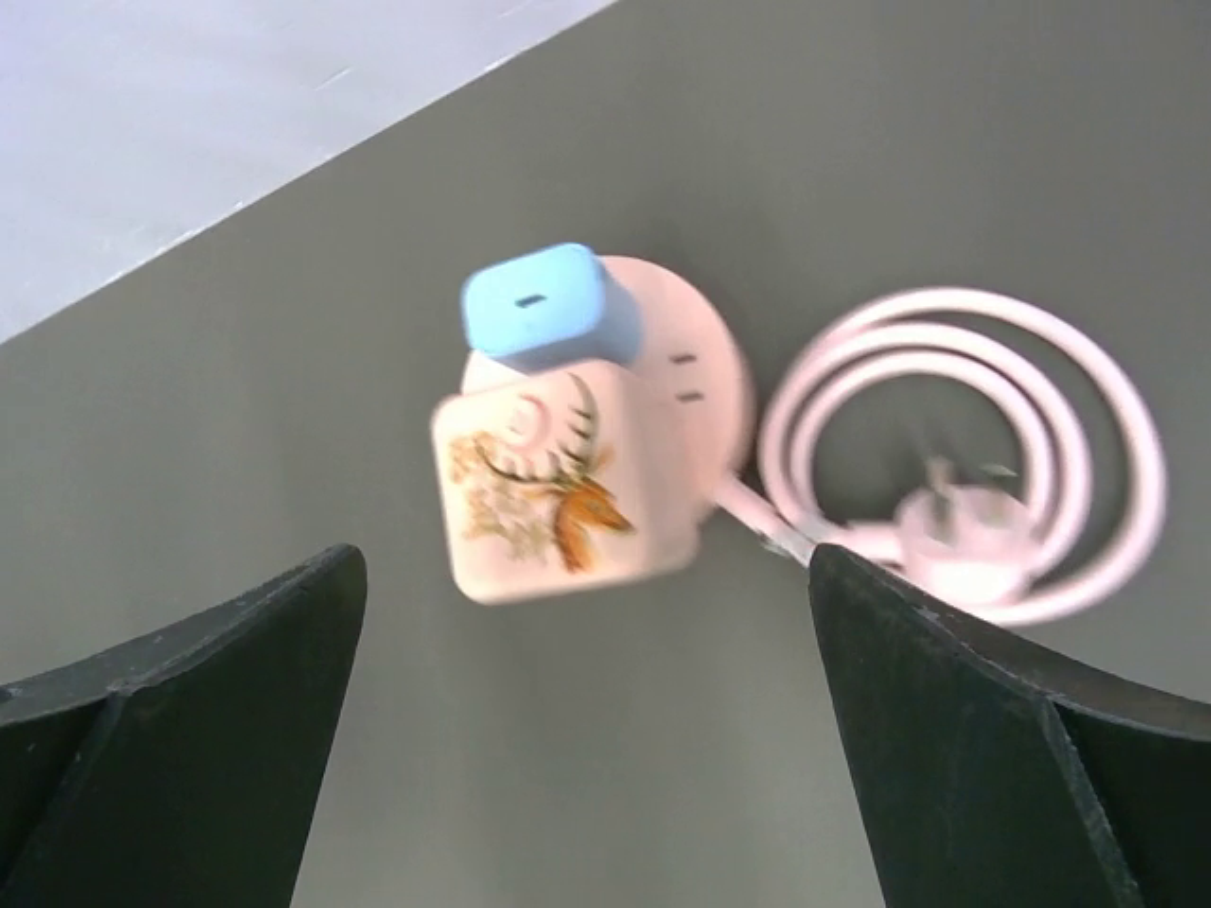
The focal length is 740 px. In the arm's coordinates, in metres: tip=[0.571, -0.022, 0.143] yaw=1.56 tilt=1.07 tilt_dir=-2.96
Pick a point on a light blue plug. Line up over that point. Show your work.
Light blue plug: at (549, 307)
Where the gripper would land: (639, 565)
Error right in the image ≈ -0.030 m
Error up in the image ≈ 0.075 m
Image right, in the arm's axes = (cos(yaw), sin(yaw)) = (cos(1.56), sin(1.56)) = (0.011, 1.000)
Image up, in the arm's axes = (-sin(yaw), cos(yaw)) = (-1.000, 0.011)
Move = error right × image right + error up × image up = -0.030 × (0.011, 1.000) + 0.075 × (-1.000, 0.011) = (-0.075, -0.029) m
Goal = tip + move = (0.571, -0.022) + (-0.075, -0.029) = (0.496, -0.051) m
Distance to move = √((-0.075)² + (-0.029)²) = 0.080 m
Lined up already (within 0.02 m)? 0.080 ≥ 0.02, so no
